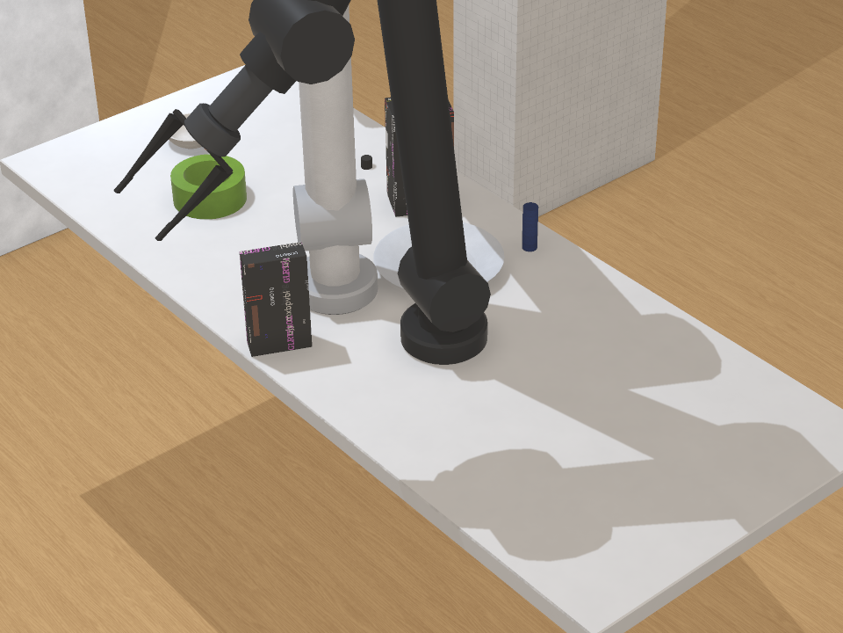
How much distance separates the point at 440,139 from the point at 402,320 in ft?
1.07

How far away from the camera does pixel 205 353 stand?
3.82 meters

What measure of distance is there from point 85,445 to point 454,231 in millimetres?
1415

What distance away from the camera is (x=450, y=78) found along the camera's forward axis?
476.4 centimetres

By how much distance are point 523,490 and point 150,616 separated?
1.13 m

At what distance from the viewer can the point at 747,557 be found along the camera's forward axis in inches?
130.49

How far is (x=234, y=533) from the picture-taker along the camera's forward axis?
11.098 ft

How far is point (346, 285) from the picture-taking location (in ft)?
8.58

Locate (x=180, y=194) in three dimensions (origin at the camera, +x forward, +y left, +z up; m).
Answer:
(2.814, 0.373, 0.188)

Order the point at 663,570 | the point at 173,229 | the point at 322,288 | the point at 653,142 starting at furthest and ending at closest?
the point at 653,142 → the point at 173,229 → the point at 322,288 → the point at 663,570

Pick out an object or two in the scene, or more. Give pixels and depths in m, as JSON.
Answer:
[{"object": "box", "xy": [276, 299], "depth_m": 2.493}, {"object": "cylinder", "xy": [529, 227], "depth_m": 2.715}]

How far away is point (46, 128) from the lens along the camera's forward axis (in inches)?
159.16

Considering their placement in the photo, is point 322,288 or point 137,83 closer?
point 322,288

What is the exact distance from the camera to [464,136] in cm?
418.7

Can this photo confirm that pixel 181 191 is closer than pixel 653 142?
Yes

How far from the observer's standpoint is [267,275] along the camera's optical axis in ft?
8.09

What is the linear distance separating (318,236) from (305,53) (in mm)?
481

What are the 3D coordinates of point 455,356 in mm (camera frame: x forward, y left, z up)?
(2510, -47, -55)
